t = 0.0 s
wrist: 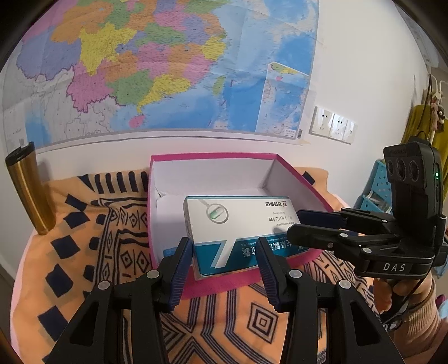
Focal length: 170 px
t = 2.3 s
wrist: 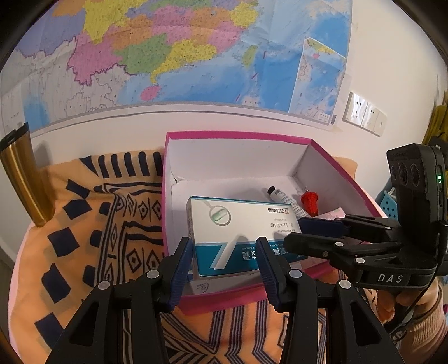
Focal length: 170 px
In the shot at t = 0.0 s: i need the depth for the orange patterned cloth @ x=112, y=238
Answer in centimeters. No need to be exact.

27

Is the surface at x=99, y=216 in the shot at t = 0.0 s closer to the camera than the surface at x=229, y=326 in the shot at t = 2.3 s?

No

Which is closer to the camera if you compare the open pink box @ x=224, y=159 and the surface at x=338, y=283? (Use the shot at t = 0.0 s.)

surface at x=338, y=283

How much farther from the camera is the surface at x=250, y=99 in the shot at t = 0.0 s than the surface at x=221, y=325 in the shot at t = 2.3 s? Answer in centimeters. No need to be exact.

18

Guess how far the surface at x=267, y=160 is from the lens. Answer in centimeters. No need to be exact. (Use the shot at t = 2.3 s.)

34

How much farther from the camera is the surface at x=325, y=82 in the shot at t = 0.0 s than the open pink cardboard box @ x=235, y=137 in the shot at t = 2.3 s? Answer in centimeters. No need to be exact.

6

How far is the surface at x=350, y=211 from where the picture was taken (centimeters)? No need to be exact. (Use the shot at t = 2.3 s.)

25

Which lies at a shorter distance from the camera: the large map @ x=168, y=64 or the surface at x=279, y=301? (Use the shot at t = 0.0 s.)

surface at x=279, y=301

